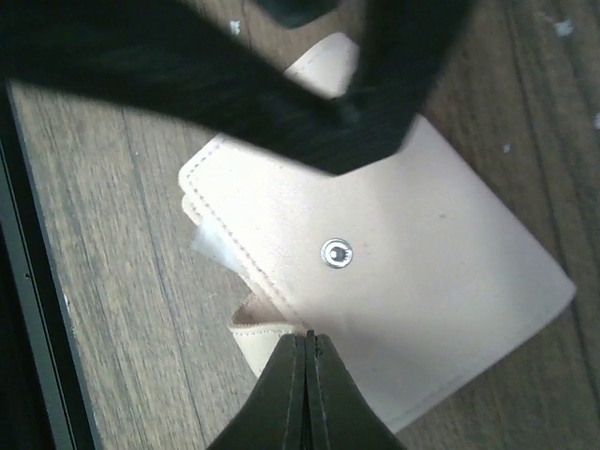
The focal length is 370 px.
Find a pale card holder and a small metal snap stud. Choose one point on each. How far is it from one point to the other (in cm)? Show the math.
Pale card holder: pixel (446, 285), depth ~ 10.5 cm
Small metal snap stud: pixel (336, 250), depth ~ 10.9 cm
Offset across the image ~ 3.3 cm
Depth offset = 10.9 - 10.5 = 0.4 cm
Straight-line distance = sqrt(offset across the image**2 + depth offset**2) = sqrt(3.3**2 + 0.4**2) = 3.3 cm
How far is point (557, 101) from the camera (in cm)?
11.9
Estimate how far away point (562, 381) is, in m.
0.121
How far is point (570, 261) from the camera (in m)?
0.120
